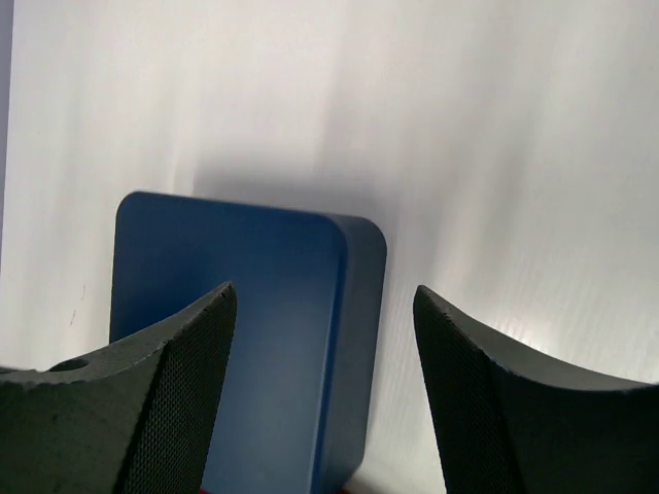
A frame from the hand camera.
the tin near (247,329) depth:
9 inches
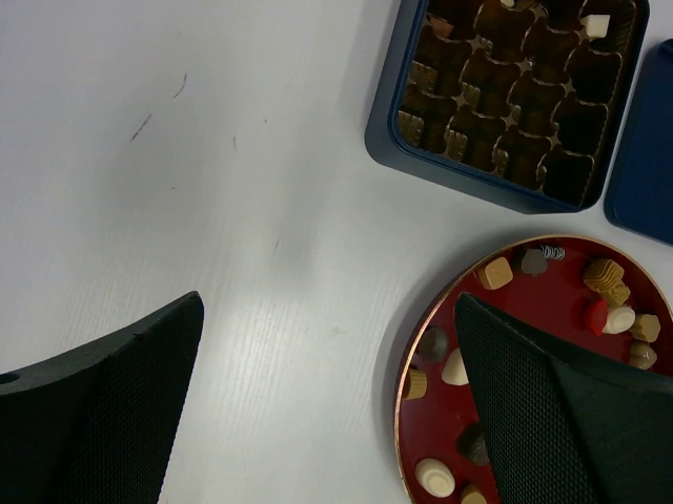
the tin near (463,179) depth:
12 inches
